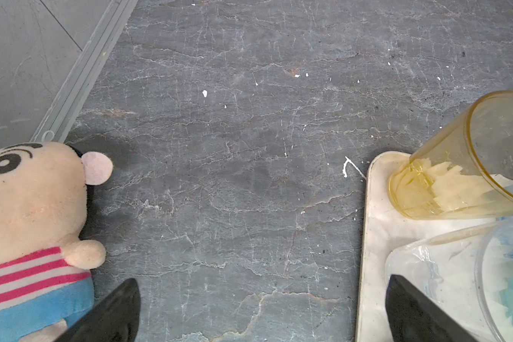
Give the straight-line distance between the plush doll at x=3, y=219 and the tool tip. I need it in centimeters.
That's about 22.7 cm.
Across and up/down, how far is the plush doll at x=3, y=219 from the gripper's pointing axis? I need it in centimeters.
Move 20.3 cm to the left and 4.5 cm down.
